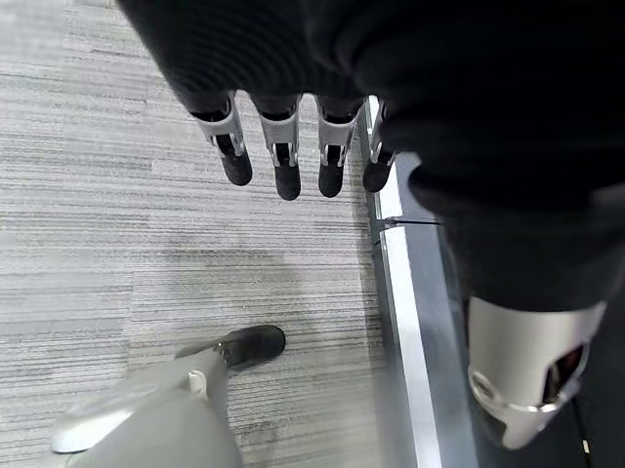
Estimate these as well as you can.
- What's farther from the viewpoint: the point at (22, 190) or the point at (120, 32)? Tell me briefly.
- Probably the point at (120, 32).
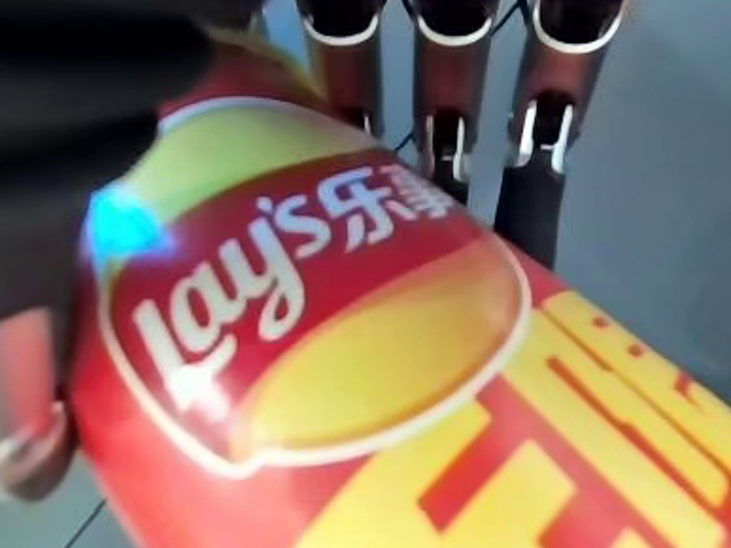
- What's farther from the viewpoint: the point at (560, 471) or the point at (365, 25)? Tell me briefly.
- Probably the point at (365, 25).
